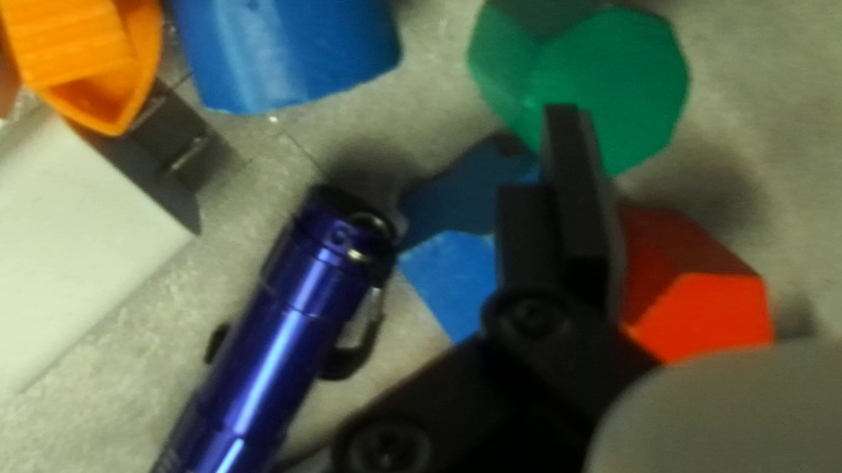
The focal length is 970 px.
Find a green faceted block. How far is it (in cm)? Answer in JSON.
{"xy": [570, 47], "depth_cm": 19.8}
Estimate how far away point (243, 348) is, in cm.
22.1
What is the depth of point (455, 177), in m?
0.234
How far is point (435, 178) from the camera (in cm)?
24.3
